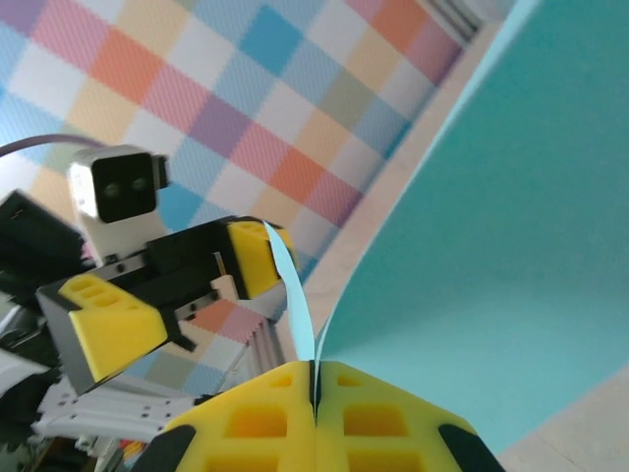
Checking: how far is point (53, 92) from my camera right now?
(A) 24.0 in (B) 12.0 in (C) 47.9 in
A
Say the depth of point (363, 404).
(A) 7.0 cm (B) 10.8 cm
A
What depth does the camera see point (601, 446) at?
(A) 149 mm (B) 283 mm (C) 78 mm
B
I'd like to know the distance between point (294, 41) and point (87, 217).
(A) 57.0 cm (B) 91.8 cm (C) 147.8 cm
A
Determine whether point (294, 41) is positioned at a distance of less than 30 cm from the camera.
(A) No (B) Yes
A
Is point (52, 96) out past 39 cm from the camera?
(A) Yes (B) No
A
